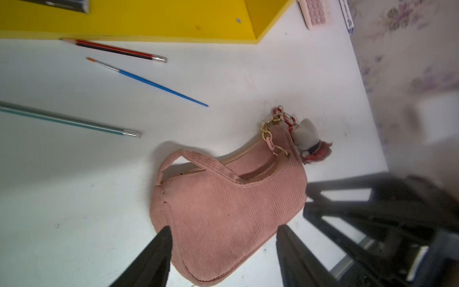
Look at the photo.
If detections are sorted by top-left-origin y in descending order, which comes first, the blue brush at x=154, y=84 or the decoration at x=307, y=138?

the decoration

If every pixel's x were replaced by width minus x, which side would the blue brush at x=154, y=84 land on, right or left?

right

From the camera's view, if a tape measure were pulled out from the gripper to reach the blue brush at x=154, y=84, which way would it extend, right or left?

left

With y measured upward from the image's bottom edge, is the y of the blue brush at x=154, y=84 greater than the y of the decoration at x=307, y=138?

yes

If the wrist camera were remounted upside down, on which side of the gripper would the decoration at x=307, y=138 show up in its photos, right or left?

left

